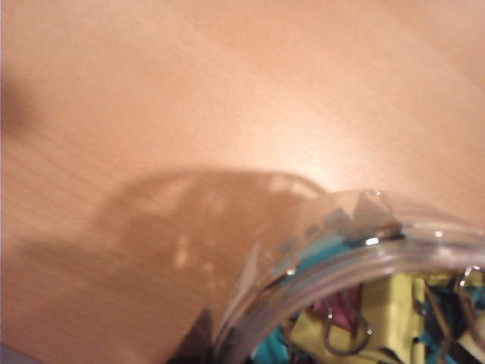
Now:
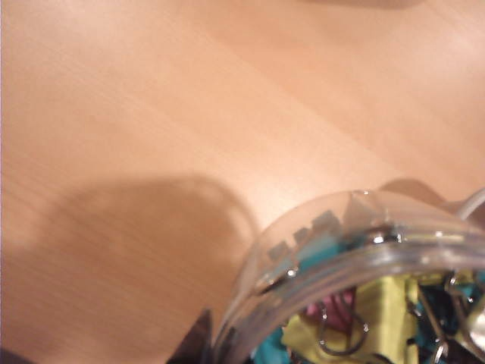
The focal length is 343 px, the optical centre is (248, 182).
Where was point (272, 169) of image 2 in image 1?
[336, 105]
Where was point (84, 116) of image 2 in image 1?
[71, 21]
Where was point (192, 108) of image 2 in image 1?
[225, 13]
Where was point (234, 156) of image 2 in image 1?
[284, 86]
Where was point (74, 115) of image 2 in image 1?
[57, 20]
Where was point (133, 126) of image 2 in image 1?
[142, 38]
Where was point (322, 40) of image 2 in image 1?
out of view
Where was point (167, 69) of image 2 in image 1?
out of view
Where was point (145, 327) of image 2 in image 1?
[167, 313]
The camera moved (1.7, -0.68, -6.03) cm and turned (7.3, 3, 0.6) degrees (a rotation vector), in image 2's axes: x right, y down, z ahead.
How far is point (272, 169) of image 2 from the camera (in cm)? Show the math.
Match in image 1: (336, 105)
Lens distortion: small
With the camera's turn undone = (336, 105) rotated by (-7.3, -3, -0.6) degrees = (315, 150)
Parallax in x = 315 - 272 = 43 px
Pixels from centre = 315 - 248 = 67 px
Depth = (focal length * move right - pixels from centre * move ahead) / parallax = (343 * 1.7 - 67 * (-6.03)) / 43 = (583.1 - (-404.01)) / 43 = 987.11 / 43 = 23.0 cm
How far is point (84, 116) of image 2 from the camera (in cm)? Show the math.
Match in image 1: (71, 21)
Lens distortion: small
With the camera's turn undone = (71, 21) rotated by (-7.3, -3, -0.6) degrees = (56, 70)
Parallax in y = 70 - 116 = -46 px
Pixels from centre = 70 - 182 = -112 px
Depth = (focal length * move down - pixels from centre * move ahead) / parallax = (343 * (-0.68) - (-112) * (-6.03)) / (-46) = (-233.24 - 675.36) / (-46) = -908.6 / (-46) = 19.8 cm
